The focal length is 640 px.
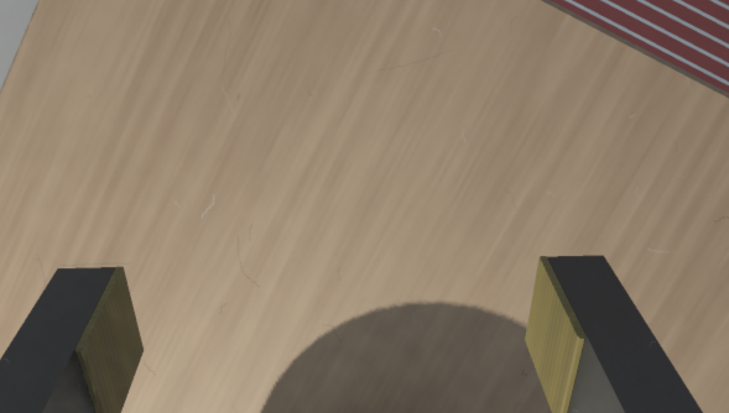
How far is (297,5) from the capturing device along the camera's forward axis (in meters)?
0.220

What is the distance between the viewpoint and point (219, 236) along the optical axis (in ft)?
0.755

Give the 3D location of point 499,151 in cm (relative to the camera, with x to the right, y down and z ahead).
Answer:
(4.7, -1.9, 22.1)

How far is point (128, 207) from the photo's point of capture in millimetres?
231

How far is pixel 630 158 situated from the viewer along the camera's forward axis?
0.219 m

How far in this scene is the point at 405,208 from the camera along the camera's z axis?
225 millimetres

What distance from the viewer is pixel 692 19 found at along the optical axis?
102.9 cm

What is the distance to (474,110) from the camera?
0.722 feet

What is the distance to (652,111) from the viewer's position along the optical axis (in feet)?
0.711

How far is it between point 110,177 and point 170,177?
0.022m

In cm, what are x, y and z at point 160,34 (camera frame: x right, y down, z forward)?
(-7.2, -6.1, 22.4)

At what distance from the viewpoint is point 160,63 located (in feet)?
0.738

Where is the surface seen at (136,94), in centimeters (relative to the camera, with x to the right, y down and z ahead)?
(-8.2, -4.0, 22.7)
